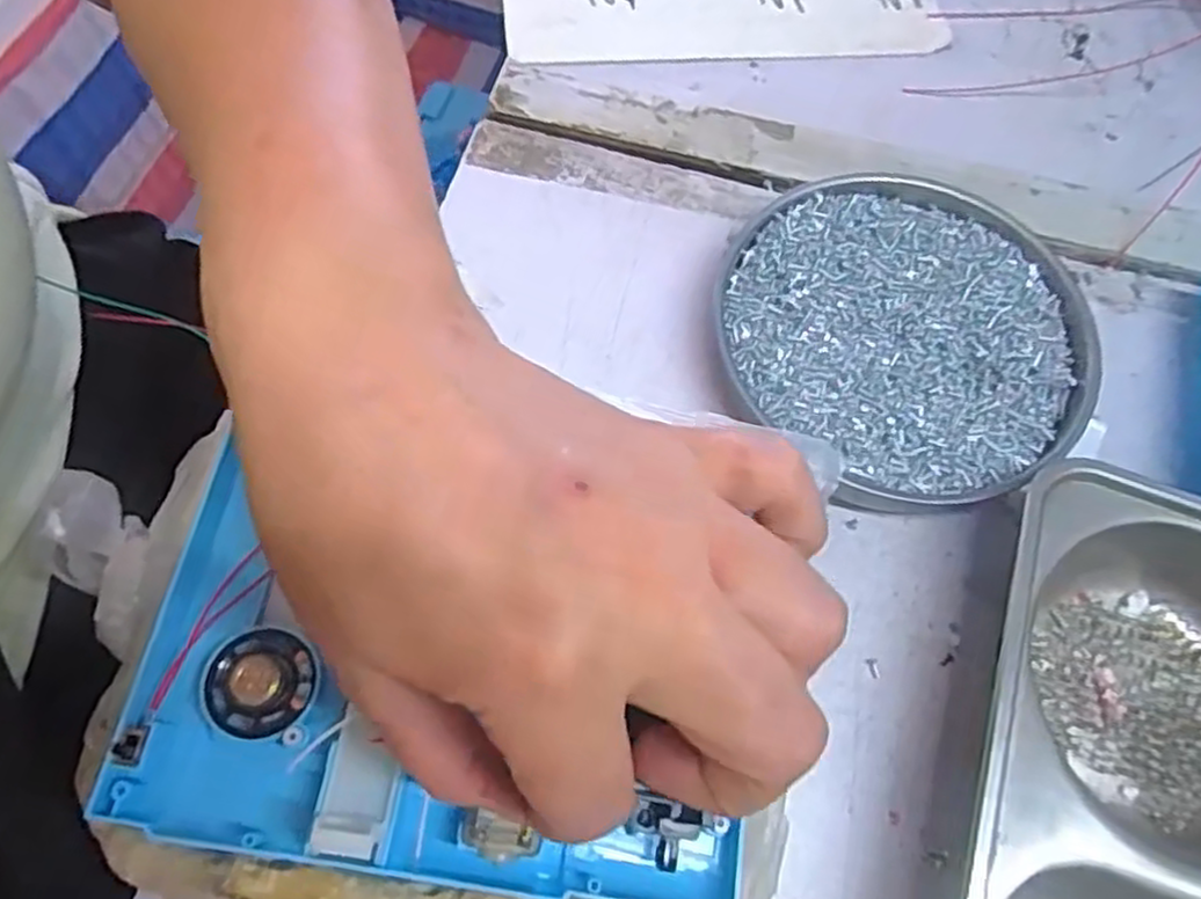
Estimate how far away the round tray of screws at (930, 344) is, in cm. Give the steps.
Edges: (716, 341), (1100, 341)
Real size: about 14.5 cm
Apparent size = 1100 - 716 = 384 px
Focal length: about 810 px
Depth = focal length * real size / apparent size = 810 * 14.5 / 384 = 30.6 cm
